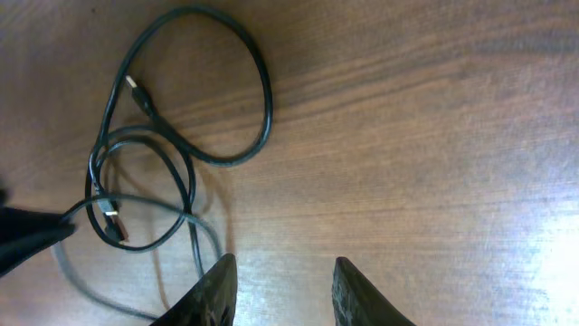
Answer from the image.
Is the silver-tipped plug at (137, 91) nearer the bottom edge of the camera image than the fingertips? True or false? False
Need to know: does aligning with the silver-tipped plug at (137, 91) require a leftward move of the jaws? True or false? True
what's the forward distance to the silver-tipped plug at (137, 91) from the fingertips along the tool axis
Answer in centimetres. Roughly 18.6 centimetres
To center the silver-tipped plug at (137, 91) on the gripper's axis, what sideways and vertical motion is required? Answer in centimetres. 13.3 centimetres left and 2.2 centimetres up
